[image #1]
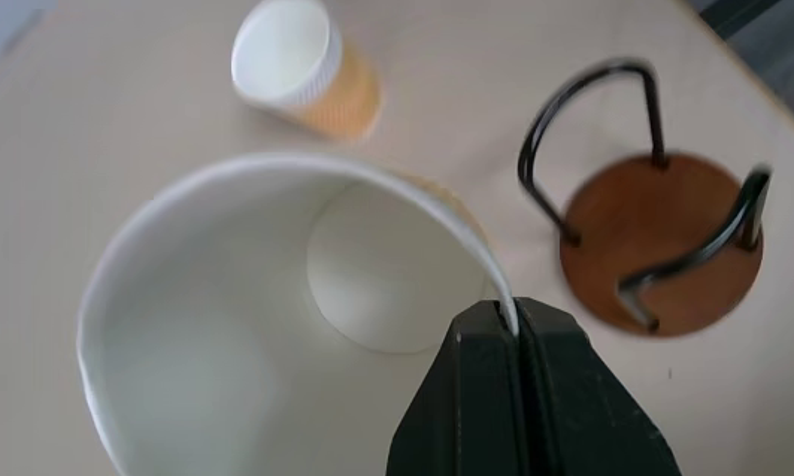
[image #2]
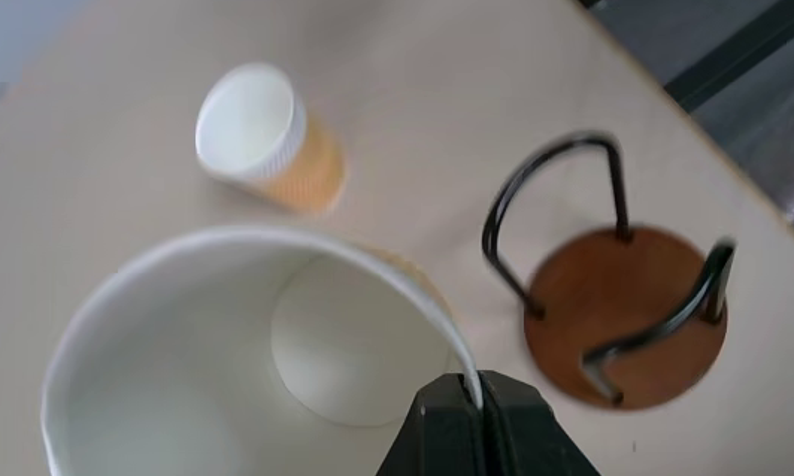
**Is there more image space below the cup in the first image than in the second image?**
yes

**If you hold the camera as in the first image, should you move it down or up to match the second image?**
up

